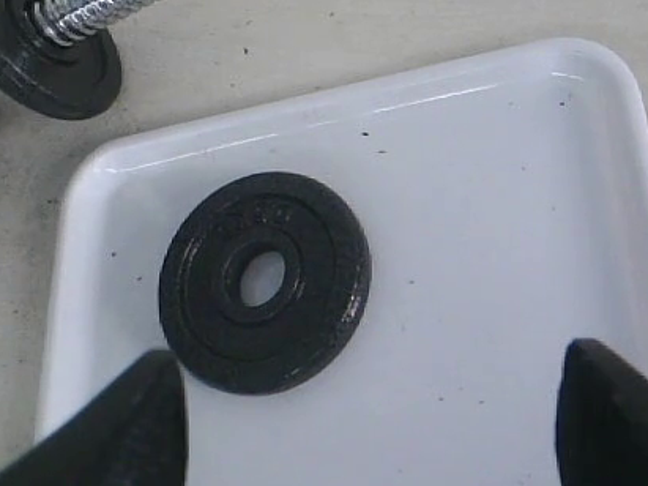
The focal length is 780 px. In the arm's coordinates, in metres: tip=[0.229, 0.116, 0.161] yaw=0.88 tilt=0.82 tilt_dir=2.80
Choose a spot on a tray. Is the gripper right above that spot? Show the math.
Tray: pixel (497, 172)
Where the gripper would land: (529, 474)
Error right in the image ~ -0.004 m
Error up in the image ~ 0.113 m
Image right, in the arm's axes = (cos(yaw), sin(yaw)) = (cos(0.88), sin(0.88)) = (0.637, 0.771)
Image up, in the arm's axes = (-sin(yaw), cos(yaw)) = (-0.771, 0.637)
Move = error right * image right + error up * image up = -0.004 * (0.637, 0.771) + 0.113 * (-0.771, 0.637) = (-0.090, 0.069) m
Goal = tip + move = (0.229, 0.116) + (-0.090, 0.069) = (0.139, 0.185) m
Distance to move = sqrt((-0.090)**2 + 0.069**2) = 0.113 m
Lined up (within 0.02 m)? 0.113 >= 0.02, so no
